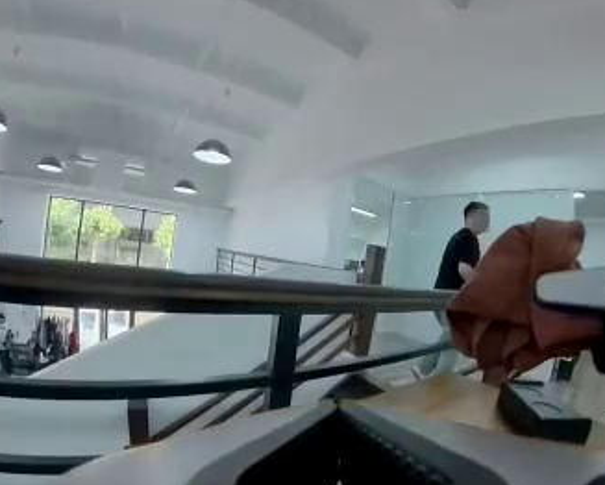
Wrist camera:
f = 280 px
Which one is closer to the lens, the surface at (402, 73) or the cloth located at (515, 300), in this image?
a. the cloth located at (515, 300)
b. the surface at (402, 73)
=> a
Tell me if the surface at (106, 149) is beyond 10 m from the camera.
a. No
b. Yes
=> a
ok so the surface at (428, 62) and the surface at (461, 54), which one is further away from the camera in this shot
a. the surface at (461, 54)
b. the surface at (428, 62)
=> b
Of the surface at (450, 117) and the surface at (256, 385), which has the smaller depth?
a. the surface at (256, 385)
b. the surface at (450, 117)
=> a
